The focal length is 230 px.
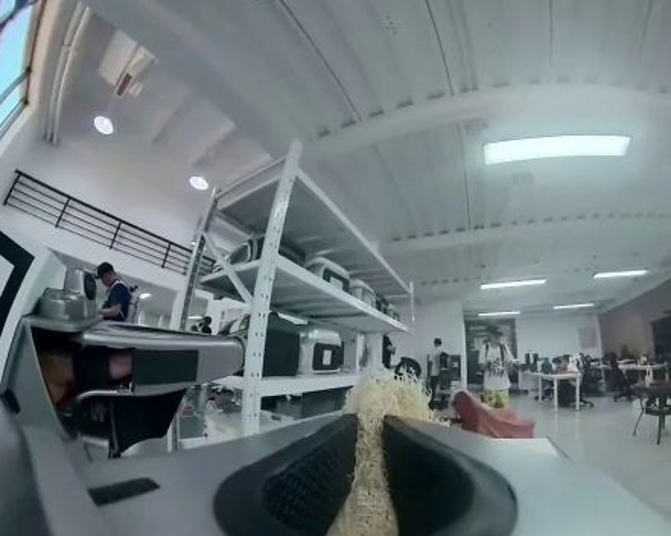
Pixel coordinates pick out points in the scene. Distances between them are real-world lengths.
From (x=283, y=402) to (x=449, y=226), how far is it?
13.251 ft

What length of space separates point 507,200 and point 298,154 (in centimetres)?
243.5

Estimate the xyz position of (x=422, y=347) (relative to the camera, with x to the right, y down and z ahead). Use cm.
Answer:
(214.5, 197.6, 521.7)

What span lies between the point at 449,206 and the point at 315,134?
1676 millimetres

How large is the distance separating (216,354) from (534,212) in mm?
3357

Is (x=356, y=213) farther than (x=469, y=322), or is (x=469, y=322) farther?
(x=469, y=322)

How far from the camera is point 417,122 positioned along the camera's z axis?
1476 mm

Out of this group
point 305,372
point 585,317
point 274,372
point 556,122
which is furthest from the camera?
point 585,317

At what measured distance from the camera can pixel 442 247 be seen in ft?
10.020

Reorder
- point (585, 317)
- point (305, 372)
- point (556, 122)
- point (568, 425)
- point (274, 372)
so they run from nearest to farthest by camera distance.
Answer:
point (274, 372) < point (305, 372) < point (556, 122) < point (568, 425) < point (585, 317)

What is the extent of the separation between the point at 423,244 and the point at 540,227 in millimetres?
1640

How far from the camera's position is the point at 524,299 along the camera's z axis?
4.437 meters

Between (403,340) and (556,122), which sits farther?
(403,340)

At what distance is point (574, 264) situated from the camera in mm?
2969

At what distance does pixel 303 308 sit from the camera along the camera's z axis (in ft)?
5.063

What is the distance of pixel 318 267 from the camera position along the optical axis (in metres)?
1.296

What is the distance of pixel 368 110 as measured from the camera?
1656mm

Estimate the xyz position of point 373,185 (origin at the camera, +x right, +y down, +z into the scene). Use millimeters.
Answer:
(391, -904, 2443)

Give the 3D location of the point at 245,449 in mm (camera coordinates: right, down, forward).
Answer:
(-33, 61, 63)

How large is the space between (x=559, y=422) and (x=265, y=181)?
4.802 metres

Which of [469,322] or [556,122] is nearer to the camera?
[556,122]

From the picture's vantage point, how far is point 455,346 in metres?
4.789

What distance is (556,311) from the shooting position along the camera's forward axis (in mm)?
3960
